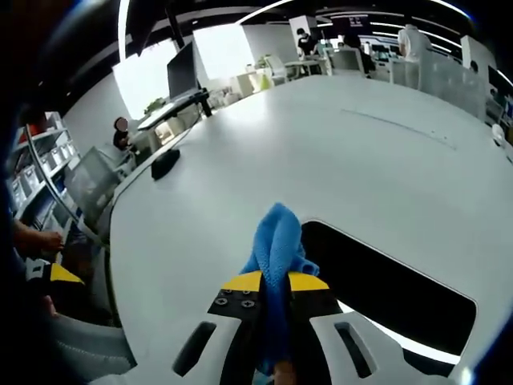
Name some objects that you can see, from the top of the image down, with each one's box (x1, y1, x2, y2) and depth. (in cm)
- black monitor: [168, 43, 198, 99]; 51.6 cm
- green potted plant: [255, 54, 270, 69]; 307.0 cm
- gray mesh office chair: [264, 55, 299, 85]; 272.1 cm
- green potted plant: [144, 98, 165, 115]; 189.1 cm
- black computer mouse: [151, 148, 180, 180]; 32.7 cm

